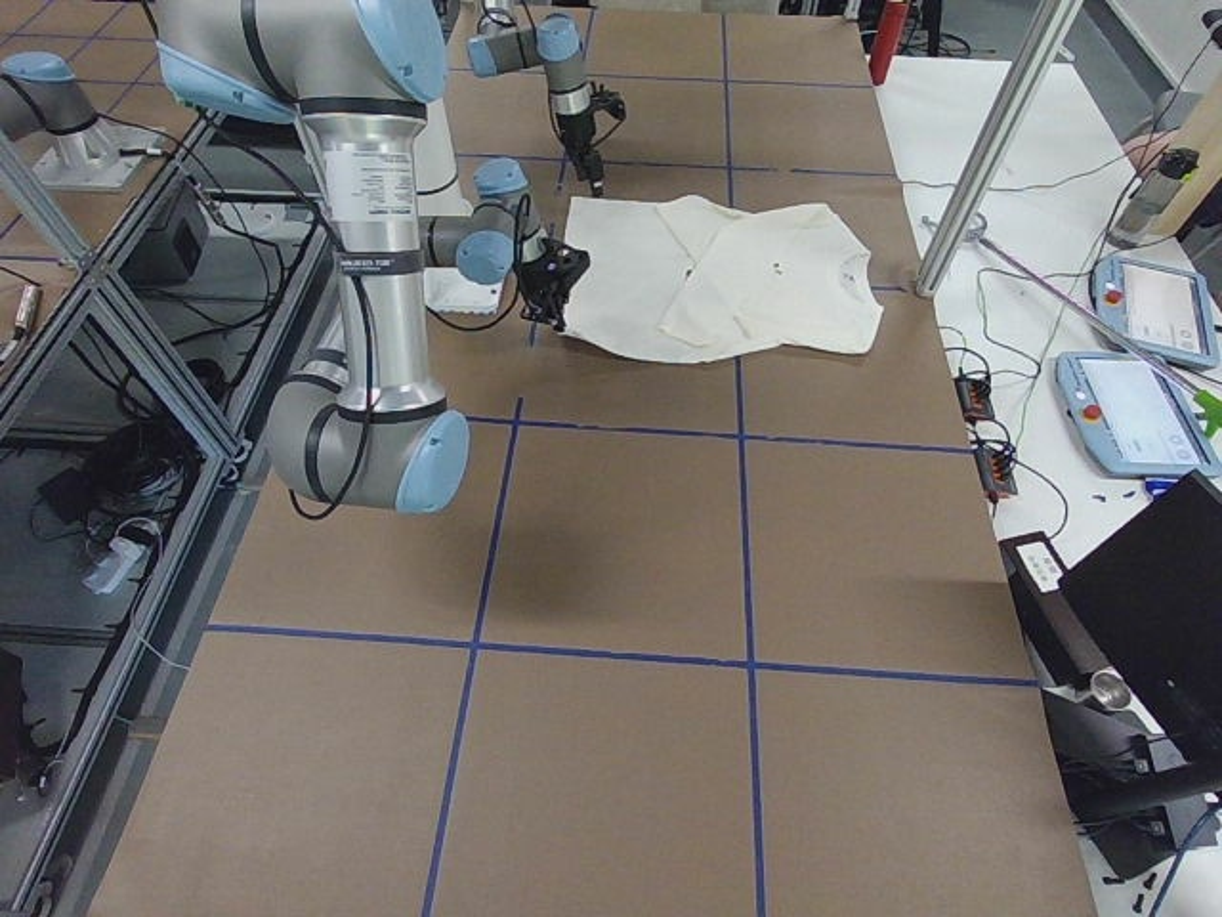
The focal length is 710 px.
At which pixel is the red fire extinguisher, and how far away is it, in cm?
(883, 56), 206.1 cm
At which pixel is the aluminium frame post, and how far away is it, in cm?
(1047, 35), 102.5 cm
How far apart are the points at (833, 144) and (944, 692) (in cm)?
135.3
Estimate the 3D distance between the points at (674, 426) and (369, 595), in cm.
57.4
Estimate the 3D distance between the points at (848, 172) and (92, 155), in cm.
181.9
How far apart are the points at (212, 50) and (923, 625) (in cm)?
110.5
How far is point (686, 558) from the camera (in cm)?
110.1
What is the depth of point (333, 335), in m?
0.886
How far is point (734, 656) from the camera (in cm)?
101.3
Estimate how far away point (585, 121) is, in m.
1.396
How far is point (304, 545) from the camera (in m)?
1.117
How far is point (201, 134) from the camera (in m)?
1.887
